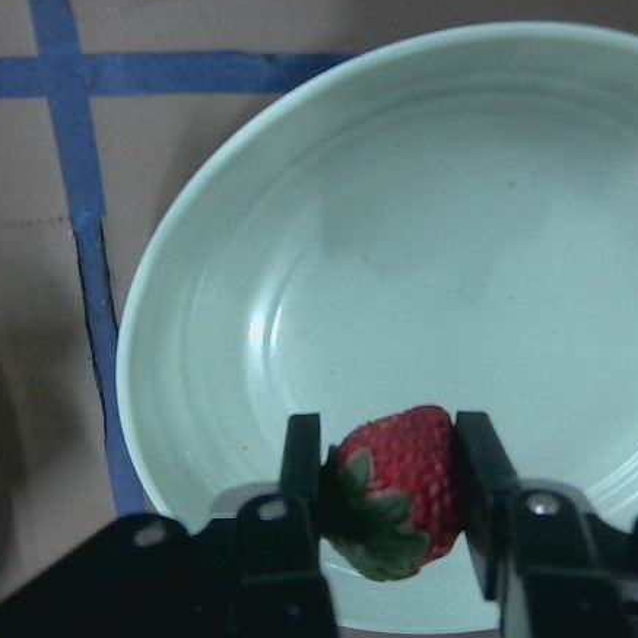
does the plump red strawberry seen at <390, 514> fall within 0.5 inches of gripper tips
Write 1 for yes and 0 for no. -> 0
